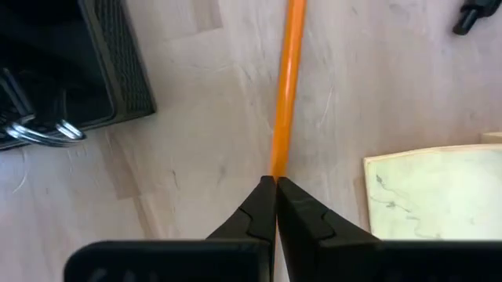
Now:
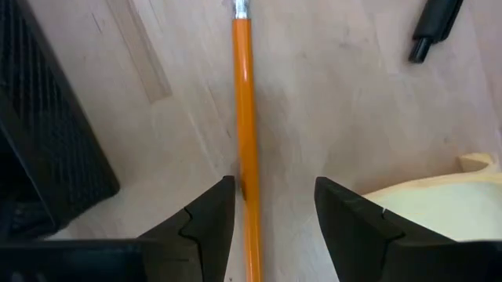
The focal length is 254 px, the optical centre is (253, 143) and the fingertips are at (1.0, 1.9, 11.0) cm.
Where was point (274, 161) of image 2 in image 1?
[308, 109]
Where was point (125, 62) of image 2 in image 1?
out of view
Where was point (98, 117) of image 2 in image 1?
[147, 37]
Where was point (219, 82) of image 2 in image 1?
[268, 21]
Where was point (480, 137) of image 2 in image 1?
out of view
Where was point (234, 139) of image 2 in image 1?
[274, 84]
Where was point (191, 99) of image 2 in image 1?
[239, 34]
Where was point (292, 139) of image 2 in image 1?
[329, 92]
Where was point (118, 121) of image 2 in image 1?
[165, 45]
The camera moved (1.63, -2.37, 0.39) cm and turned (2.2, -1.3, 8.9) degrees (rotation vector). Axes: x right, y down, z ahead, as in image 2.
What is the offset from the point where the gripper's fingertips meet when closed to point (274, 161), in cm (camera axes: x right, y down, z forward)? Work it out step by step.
Match in image 1: (308, 109)
Lens distortion: small
Without the rotation = (308, 109) rotated by (-2.2, 1.3, -8.9) degrees = (309, 110)
Parallax in y = 110 - 161 = -51 px
Pixels from centre = 110 - 143 = -33 px
Depth = (focal length · move down - pixels from centre · move ahead) / parallax = (254 · (-2.37) - (-33) · 0.39) / (-51) = (-601.98 - (-12.87)) / (-51) = -589.11 / (-51) = 11.6 cm
Right of the camera = (x - centre x) · depth / focal length = (274 - 253) · 11.6 / 254 = 1.0 cm
Down from the camera = (y - centre y) · depth / focal length = (161 - 143) · 11.6 / 254 = 0.8 cm
From the fingertips = (right, down, depth) - fingertips = (1.0, 0.8, 11.6) - (1.0, 1.9, 11.0) = (0.0, -1.1, 0.6) cm
Would closing now pinch that exact spot? maybe
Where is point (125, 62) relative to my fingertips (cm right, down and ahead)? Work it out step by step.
Match in image 1: out of view, so can't triangulate
Depth ≈ 11.1 cm
Right of the camera = (x - centre x) · depth / focal length = (125 - 253) · 11.1 / 254 = -5.6 cm
Down from the camera = (y - centre y) · depth / focal length = (62 - 143) · 11.1 / 254 = -3.5 cm
From the fingertips = (right, down, depth) - fingertips = (-5.6, -3.5, 11.1) - (1.0, 1.9, 11.0) = (-6.6, -5.4, 0.1) cm
Would closing now pinch that exact spot? no
